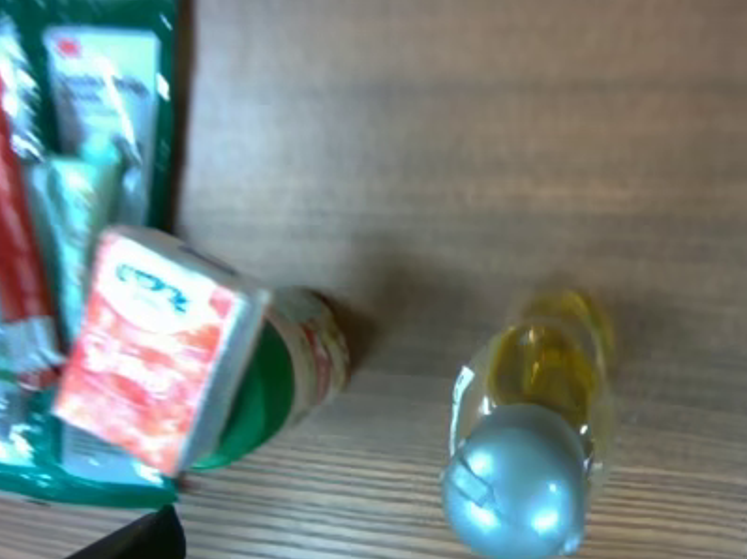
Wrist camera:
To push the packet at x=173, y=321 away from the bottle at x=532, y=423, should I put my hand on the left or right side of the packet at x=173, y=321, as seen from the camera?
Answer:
Right.
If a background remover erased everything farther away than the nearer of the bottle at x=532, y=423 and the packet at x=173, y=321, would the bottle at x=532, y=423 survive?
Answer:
Yes.
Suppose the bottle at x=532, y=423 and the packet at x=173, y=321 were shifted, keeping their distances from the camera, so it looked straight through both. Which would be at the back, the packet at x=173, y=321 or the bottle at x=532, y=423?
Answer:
The packet.
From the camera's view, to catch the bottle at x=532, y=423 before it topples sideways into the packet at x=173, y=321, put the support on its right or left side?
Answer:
Left.
